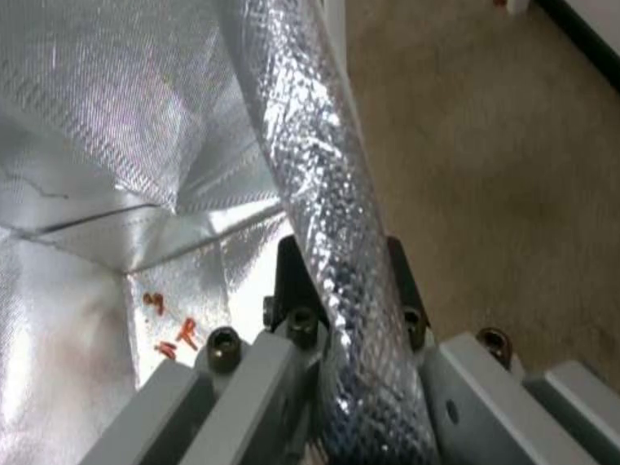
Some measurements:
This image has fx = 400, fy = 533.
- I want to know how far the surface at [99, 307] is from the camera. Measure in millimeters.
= 289
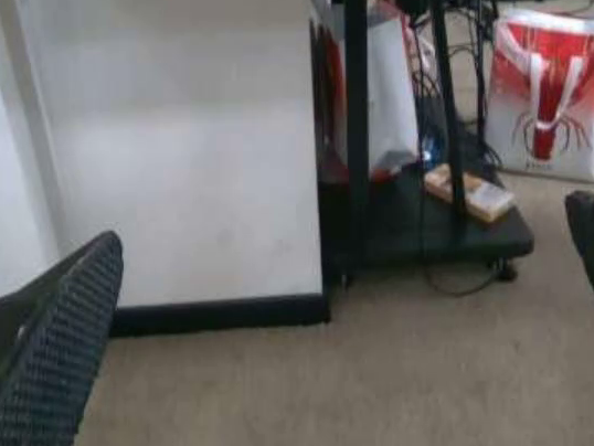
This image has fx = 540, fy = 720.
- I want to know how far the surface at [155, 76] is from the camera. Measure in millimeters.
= 835
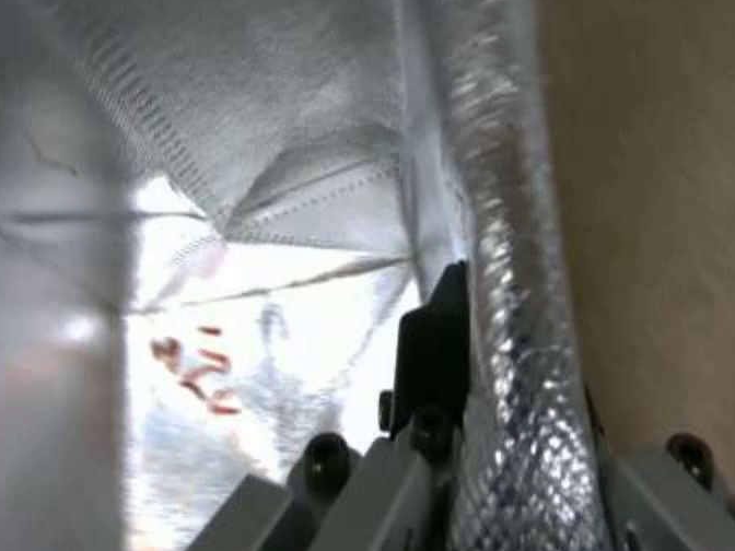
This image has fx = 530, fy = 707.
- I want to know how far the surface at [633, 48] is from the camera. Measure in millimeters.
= 386
